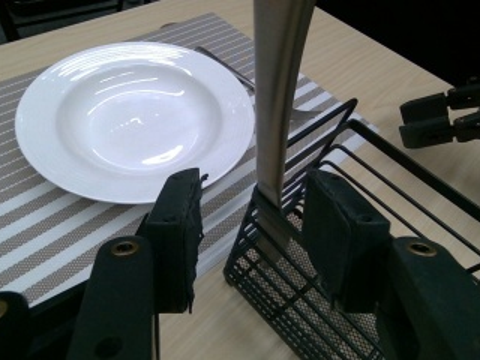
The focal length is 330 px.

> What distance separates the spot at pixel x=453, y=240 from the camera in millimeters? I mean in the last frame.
305 mm
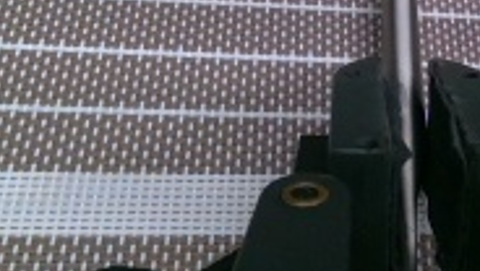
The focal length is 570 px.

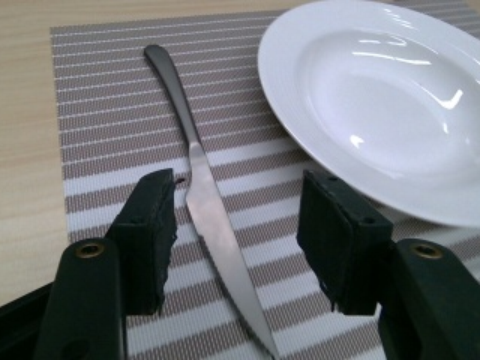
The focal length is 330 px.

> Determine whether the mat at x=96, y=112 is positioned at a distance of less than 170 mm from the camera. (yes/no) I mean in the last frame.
no
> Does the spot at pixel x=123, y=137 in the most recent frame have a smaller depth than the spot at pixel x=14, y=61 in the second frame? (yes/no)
no
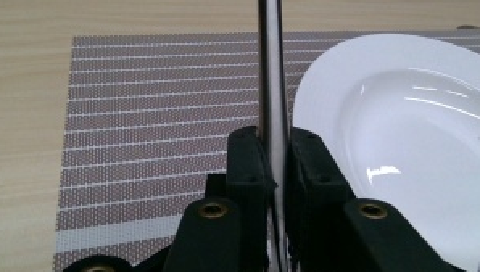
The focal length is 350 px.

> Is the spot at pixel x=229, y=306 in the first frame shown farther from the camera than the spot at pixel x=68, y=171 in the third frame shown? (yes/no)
yes
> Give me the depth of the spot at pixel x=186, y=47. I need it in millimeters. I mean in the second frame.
119 mm
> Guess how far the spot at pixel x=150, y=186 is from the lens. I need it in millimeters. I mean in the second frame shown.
110 mm
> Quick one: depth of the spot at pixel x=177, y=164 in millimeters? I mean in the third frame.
206 mm
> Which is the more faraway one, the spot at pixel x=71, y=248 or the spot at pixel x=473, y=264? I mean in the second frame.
the spot at pixel x=71, y=248
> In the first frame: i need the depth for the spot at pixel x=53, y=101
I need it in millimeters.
292 mm
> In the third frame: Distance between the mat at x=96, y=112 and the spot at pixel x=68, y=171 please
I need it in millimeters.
49 mm
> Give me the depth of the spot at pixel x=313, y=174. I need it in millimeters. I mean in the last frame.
80 mm
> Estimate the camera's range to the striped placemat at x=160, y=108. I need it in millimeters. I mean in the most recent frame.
236 mm
